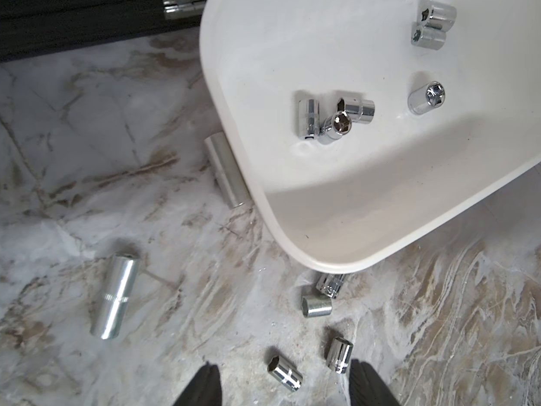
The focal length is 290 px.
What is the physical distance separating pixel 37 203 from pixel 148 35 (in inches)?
4.63

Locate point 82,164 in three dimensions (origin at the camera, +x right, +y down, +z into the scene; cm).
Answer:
(-11.7, -2.2, 19.0)

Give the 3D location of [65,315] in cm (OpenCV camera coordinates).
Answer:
(-12.7, 6.6, 18.6)

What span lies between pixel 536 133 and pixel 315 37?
7.05 inches

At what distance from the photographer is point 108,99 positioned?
7.66 inches

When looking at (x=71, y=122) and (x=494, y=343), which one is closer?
(x=71, y=122)

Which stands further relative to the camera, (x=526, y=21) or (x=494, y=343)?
(x=494, y=343)

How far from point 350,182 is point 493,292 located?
7.27 inches

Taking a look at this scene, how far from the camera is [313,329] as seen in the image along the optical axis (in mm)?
225

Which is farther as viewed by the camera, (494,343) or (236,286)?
(494,343)

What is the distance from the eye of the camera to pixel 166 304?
7.87 inches

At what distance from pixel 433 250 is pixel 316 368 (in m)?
0.14

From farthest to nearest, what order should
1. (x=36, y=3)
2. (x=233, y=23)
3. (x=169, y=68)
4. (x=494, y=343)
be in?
(x=494, y=343) → (x=169, y=68) → (x=233, y=23) → (x=36, y=3)

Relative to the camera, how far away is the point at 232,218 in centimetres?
21.1

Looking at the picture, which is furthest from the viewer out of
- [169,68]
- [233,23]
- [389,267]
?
[389,267]

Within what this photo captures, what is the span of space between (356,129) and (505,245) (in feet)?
0.63

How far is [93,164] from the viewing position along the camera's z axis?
19.2 centimetres

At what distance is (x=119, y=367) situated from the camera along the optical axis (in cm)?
19.3

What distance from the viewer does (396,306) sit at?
243 mm

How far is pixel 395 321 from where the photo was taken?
0.794ft

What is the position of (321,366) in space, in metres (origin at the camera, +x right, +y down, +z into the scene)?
(0.041, 0.122, 0.226)

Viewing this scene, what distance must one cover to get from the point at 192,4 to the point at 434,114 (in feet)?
0.68

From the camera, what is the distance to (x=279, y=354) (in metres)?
0.22
